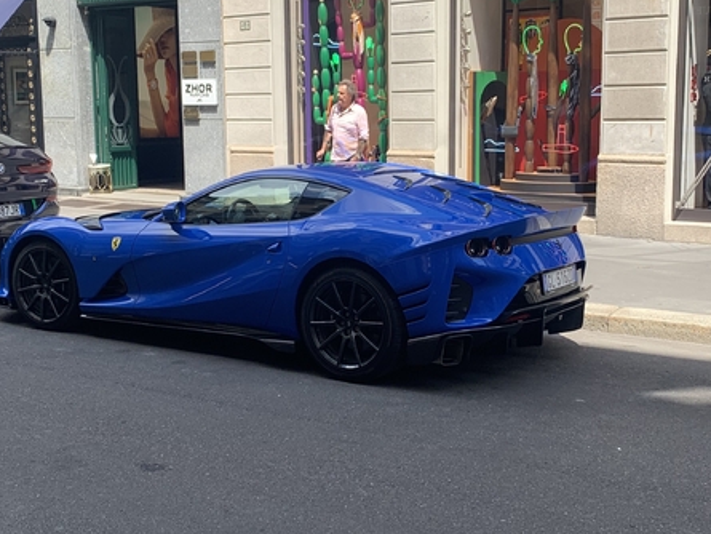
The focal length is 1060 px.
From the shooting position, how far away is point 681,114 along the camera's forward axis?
38.9 feet

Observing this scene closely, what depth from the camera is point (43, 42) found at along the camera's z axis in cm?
1809

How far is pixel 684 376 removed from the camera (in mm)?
6803

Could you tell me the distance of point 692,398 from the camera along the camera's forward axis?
6.29m

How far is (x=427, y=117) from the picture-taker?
13678 mm

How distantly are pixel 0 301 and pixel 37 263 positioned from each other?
560mm

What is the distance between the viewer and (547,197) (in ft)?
44.5

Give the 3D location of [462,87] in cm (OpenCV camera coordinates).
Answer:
(139, -234, 1382)

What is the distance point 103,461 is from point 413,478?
1500mm

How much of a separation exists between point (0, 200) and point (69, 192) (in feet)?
28.2

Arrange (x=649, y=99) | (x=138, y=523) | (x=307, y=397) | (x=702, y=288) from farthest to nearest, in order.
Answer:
1. (x=649, y=99)
2. (x=702, y=288)
3. (x=307, y=397)
4. (x=138, y=523)

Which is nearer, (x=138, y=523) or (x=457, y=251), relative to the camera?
(x=138, y=523)

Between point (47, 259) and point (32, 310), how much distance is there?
44 centimetres

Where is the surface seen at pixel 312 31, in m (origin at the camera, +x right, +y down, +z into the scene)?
(-0.63, -3.43, 15.44)

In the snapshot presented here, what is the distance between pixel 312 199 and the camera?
697 centimetres

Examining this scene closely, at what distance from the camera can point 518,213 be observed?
6674 millimetres

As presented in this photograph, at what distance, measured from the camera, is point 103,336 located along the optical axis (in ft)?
26.0

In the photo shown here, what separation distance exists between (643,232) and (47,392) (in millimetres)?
7693

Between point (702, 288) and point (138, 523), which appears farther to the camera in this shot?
point (702, 288)

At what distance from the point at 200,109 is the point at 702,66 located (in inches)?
298

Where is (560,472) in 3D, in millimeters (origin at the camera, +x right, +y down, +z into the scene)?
(958, 962, 4995)

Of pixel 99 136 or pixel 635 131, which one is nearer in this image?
pixel 635 131

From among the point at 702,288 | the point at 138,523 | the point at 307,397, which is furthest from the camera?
the point at 702,288
